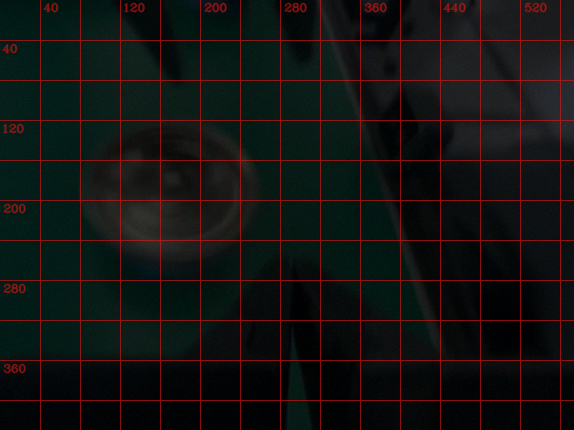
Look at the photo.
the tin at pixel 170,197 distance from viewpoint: 20.0 cm
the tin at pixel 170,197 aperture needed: 8.2 cm
